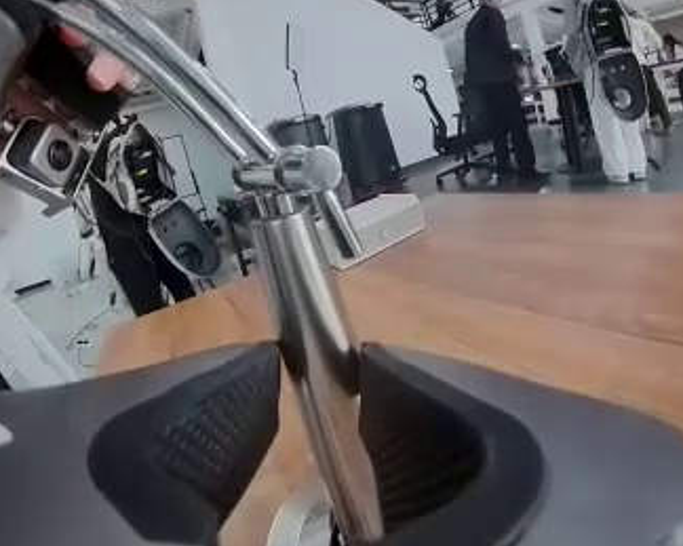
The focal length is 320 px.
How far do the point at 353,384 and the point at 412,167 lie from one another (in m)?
4.755

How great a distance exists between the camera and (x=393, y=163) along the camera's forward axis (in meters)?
3.520

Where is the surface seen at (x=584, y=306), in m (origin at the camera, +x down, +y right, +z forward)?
(0.055, 0.297, 0.350)

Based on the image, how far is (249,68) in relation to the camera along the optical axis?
8.636 ft

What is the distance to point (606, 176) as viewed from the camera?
1923 millimetres

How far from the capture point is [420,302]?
1.588 ft

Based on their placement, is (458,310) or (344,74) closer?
(458,310)

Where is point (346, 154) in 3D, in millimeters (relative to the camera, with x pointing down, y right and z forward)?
(-1310, 65, 3378)

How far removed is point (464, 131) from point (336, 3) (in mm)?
2534

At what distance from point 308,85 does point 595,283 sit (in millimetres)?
3589

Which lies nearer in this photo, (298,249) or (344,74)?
(298,249)

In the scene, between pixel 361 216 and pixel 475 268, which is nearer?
pixel 475 268

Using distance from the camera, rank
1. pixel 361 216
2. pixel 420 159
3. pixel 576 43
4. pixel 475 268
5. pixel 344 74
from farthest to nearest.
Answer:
pixel 420 159 > pixel 344 74 > pixel 576 43 > pixel 361 216 > pixel 475 268

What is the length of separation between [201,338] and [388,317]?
0.322m

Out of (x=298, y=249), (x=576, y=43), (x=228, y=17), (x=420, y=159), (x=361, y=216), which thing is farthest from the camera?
(x=420, y=159)

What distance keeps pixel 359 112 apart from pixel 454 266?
321.5 cm

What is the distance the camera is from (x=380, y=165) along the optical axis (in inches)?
135.09

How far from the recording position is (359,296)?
0.555 meters

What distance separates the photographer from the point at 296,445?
0.316 metres

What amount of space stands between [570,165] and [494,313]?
2.912 metres

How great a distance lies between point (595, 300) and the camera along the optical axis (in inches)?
13.82

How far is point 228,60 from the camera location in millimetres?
2235

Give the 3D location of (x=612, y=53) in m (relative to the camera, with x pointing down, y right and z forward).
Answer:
(-1.196, 1.687, 1.287)
